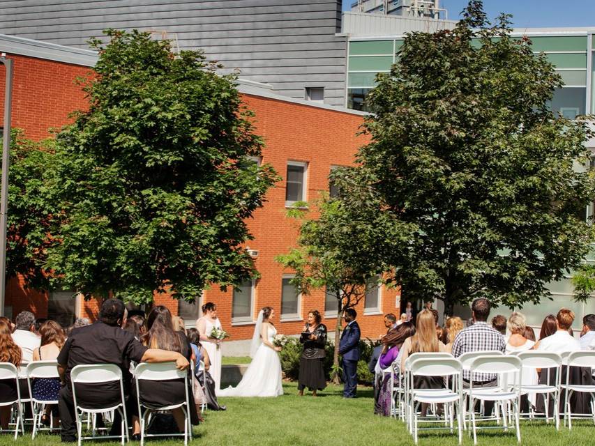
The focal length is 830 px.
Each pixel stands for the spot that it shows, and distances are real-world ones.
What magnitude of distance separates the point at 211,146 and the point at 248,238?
212cm

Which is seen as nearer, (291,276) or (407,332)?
(407,332)

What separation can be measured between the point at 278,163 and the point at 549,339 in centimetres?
1810

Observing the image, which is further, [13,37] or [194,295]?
[13,37]

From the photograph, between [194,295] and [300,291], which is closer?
[194,295]

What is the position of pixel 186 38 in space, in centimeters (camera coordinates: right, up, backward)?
(-545, 907, -4055)

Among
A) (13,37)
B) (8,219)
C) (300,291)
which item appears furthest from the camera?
(13,37)

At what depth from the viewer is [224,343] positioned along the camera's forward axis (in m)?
27.3

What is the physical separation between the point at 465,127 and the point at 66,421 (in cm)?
967

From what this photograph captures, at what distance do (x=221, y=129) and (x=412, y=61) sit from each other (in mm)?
4217

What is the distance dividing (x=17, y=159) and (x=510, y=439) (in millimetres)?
14469

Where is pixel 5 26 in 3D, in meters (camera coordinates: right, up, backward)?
(-16.14, 10.87, -45.65)

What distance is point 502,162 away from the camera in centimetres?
1513

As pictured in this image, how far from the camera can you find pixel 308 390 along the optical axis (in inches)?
690

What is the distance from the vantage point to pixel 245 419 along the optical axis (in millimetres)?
11670

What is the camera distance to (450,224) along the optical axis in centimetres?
1613

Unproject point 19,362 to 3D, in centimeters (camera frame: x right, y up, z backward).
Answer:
(-340, -171, -1008)

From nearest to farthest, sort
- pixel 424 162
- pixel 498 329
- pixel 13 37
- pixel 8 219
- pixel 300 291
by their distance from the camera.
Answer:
pixel 498 329
pixel 424 162
pixel 8 219
pixel 300 291
pixel 13 37

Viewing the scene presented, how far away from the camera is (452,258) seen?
16116 mm

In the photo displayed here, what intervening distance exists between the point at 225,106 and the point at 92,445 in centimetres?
992

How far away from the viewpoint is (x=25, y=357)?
1113cm

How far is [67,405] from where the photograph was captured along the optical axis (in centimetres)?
912

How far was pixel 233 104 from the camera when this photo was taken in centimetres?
1770
